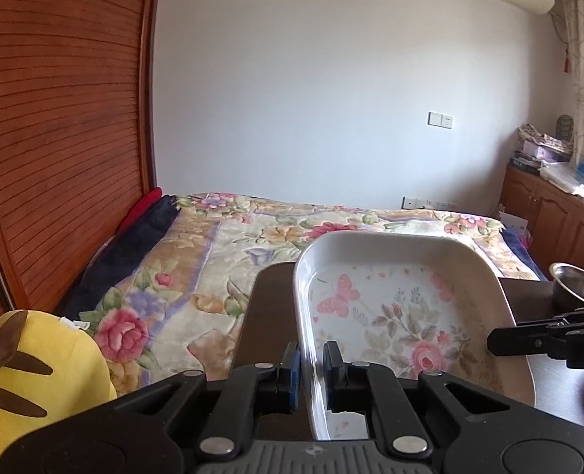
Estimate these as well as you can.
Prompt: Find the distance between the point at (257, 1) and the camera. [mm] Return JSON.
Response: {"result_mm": 1627}

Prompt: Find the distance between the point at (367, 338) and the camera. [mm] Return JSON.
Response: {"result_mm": 171}

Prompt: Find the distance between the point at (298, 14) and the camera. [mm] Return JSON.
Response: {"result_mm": 1663}

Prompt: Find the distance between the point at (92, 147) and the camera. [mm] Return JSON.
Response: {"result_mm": 741}

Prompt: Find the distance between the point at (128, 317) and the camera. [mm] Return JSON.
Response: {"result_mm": 597}

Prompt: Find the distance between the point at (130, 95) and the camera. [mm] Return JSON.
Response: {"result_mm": 900}

